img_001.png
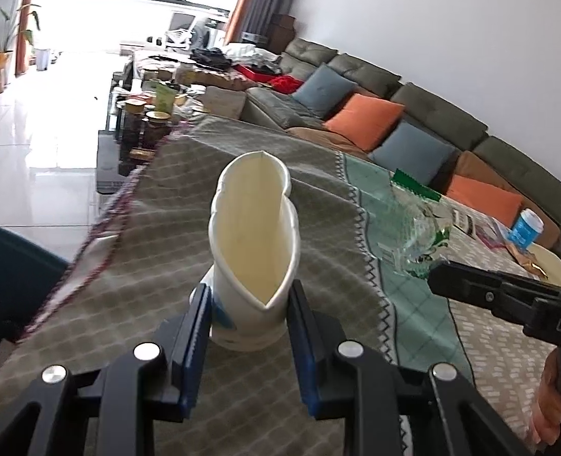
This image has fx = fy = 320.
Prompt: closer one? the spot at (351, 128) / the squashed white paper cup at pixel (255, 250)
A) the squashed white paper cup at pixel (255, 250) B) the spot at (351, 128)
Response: A

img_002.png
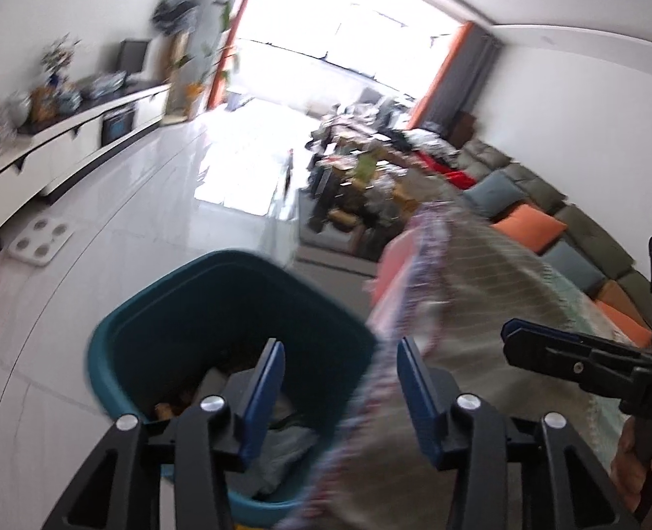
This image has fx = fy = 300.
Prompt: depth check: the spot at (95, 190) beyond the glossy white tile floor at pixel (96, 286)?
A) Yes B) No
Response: A

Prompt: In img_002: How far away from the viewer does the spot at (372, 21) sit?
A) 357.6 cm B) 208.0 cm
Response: A

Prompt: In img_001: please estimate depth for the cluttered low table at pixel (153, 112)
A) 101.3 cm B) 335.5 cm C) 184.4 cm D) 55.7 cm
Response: A

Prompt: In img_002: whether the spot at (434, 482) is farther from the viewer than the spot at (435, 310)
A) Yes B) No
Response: B

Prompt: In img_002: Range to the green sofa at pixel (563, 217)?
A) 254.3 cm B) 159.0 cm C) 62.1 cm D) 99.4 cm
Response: B

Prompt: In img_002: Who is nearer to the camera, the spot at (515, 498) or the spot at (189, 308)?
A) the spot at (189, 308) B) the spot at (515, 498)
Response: B

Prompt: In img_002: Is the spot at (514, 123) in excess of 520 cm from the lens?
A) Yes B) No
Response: B

